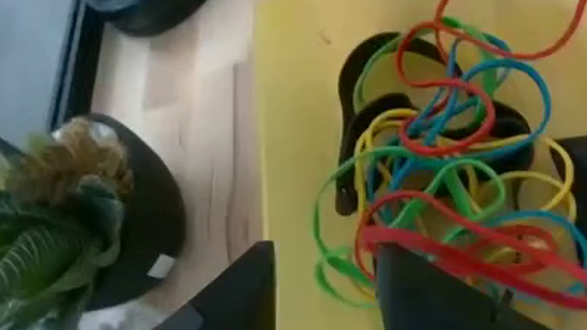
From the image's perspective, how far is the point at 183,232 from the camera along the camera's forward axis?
0.834 ft

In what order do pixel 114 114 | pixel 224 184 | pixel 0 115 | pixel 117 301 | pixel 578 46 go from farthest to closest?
1. pixel 0 115
2. pixel 114 114
3. pixel 224 184
4. pixel 117 301
5. pixel 578 46

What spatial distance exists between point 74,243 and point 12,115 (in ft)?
7.198

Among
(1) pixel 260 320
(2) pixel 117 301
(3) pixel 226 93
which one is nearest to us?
(1) pixel 260 320

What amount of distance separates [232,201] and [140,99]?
11.6 centimetres

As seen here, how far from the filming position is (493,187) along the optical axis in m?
0.171

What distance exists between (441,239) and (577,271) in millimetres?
43

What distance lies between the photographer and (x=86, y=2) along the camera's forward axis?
13.61 inches

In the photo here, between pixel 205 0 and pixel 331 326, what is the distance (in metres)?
0.238

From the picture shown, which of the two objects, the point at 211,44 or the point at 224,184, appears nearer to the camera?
the point at 224,184

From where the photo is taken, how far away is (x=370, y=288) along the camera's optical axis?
0.176 meters

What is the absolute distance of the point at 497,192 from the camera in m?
0.169

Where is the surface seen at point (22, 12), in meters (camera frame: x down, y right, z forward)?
(-0.750, -1.332, 2.331)

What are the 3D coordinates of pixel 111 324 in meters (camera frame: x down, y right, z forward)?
(0.091, -0.104, 0.267)

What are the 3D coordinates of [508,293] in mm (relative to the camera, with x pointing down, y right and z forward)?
(45, 75, 165)

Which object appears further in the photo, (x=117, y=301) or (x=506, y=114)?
(x=117, y=301)

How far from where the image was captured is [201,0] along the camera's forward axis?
32.3 centimetres

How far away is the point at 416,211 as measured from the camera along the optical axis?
0.172 m

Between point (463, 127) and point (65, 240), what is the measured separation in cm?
16.1

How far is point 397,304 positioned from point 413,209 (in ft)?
0.276

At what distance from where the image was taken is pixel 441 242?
168 millimetres

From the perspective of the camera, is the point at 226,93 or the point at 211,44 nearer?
the point at 226,93

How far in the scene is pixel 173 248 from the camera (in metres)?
0.243
